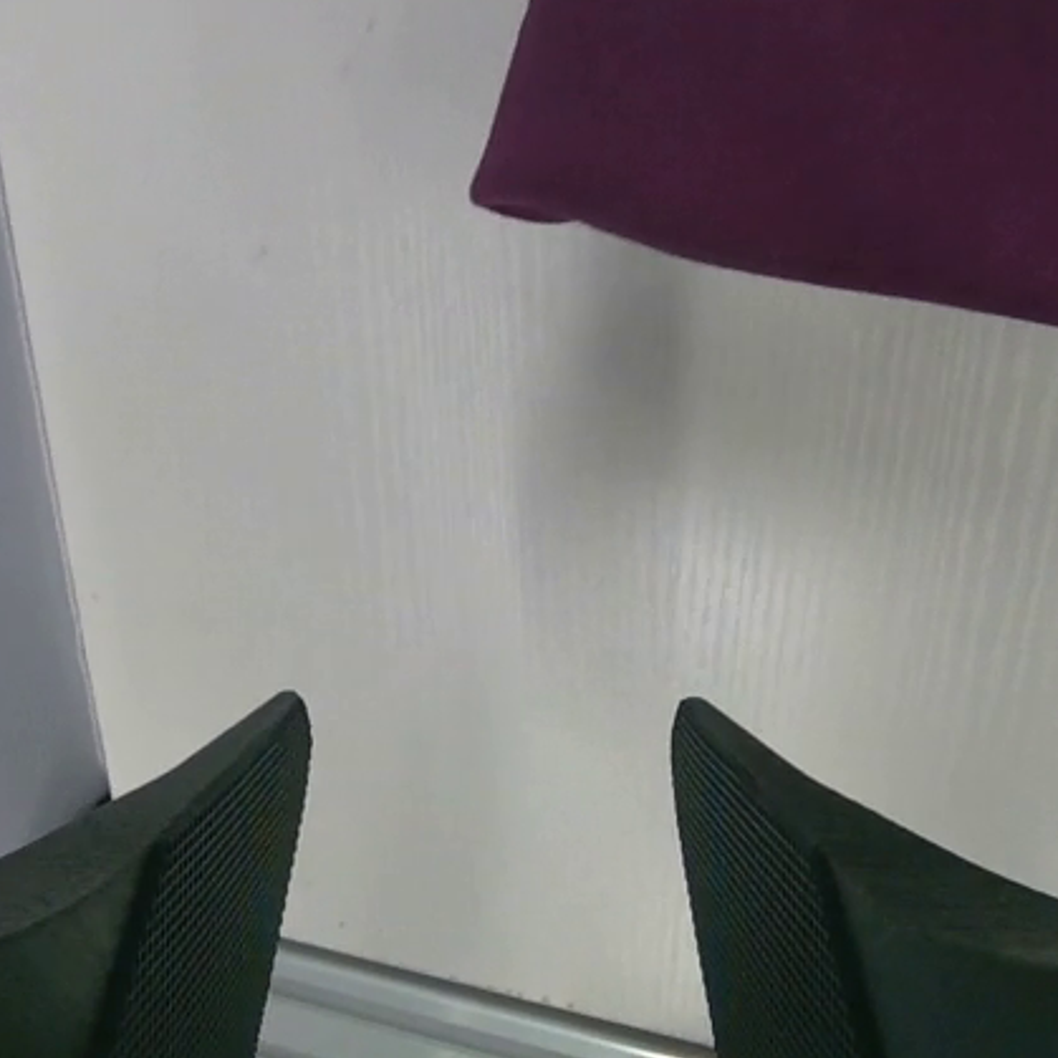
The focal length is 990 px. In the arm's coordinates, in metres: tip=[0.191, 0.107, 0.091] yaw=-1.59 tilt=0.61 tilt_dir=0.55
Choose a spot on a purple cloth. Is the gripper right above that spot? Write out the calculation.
Purple cloth: at (1039, 140)
Spot straight below the gripper: (621, 546)
Gap right in the image ≈ 0.068 m
Gap up in the image ≈ 0.082 m
Image right, in the arm's axes = (cos(yaw), sin(yaw)) = (cos(-1.59), sin(-1.59)) = (-0.019, -1.000)
Image up, in the arm's axes = (-sin(yaw), cos(yaw)) = (1.000, -0.019)
Move = gap right · image right + gap up · image up = 0.068 · (-0.019, -1.000) + 0.082 · (1.000, -0.019) = (0.081, -0.070) m
Target = tip + move = (0.191, 0.107) + (0.081, -0.070) = (0.272, 0.037) m
Length of the move = √(0.081² + (-0.070)²) = 0.107 m
Lined up (within 0.02 m)? 0.107 ≥ 0.02, so no
